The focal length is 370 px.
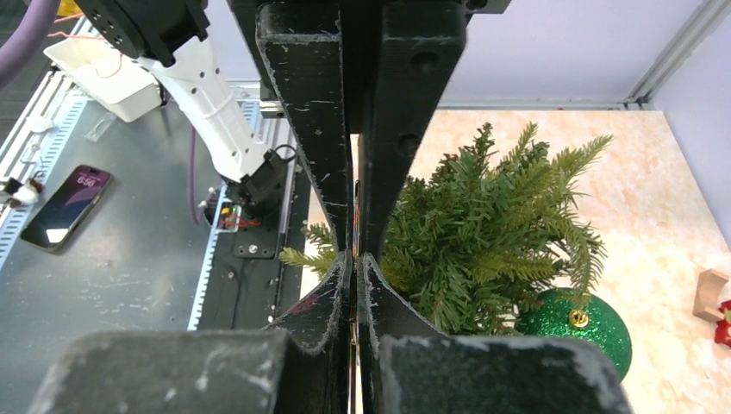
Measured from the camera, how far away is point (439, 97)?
11.2cm

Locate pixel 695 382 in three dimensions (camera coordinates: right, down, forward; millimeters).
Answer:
(461, 242, 516)

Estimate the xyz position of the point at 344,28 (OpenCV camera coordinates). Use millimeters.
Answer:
(-6, -49, 101)

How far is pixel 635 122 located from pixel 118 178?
39.92 inches

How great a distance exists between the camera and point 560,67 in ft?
2.483

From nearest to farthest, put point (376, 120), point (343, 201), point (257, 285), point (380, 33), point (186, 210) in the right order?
point (380, 33) < point (376, 120) < point (343, 201) < point (257, 285) < point (186, 210)

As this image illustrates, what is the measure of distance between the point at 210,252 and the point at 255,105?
328 millimetres

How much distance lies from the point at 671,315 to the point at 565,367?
707mm

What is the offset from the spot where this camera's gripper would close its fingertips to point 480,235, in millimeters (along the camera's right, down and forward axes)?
(82, -3, 105)

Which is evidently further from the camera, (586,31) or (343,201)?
(586,31)

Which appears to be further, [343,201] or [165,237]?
[165,237]

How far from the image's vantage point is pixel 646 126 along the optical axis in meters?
0.734

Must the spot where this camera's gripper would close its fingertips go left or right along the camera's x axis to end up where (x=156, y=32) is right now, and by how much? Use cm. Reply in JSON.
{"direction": "left", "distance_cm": 18.6}

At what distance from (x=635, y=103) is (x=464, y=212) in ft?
2.517

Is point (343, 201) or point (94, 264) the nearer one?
point (343, 201)

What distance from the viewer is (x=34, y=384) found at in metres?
0.528

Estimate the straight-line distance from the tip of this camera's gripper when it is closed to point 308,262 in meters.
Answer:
0.167

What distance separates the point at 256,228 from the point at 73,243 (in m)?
0.313

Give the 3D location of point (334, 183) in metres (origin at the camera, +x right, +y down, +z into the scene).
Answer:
(-0.011, -0.009, 0.132)

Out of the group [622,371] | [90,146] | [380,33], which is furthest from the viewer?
[90,146]

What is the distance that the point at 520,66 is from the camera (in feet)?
2.492

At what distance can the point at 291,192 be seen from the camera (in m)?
0.678

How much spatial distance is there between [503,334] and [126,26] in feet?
1.275

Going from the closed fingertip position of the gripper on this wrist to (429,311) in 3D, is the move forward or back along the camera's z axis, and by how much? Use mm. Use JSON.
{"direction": "forward", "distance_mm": 130}

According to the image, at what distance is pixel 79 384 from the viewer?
3.2 centimetres

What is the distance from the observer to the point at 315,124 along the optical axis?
114mm

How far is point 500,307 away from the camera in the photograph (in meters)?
0.259
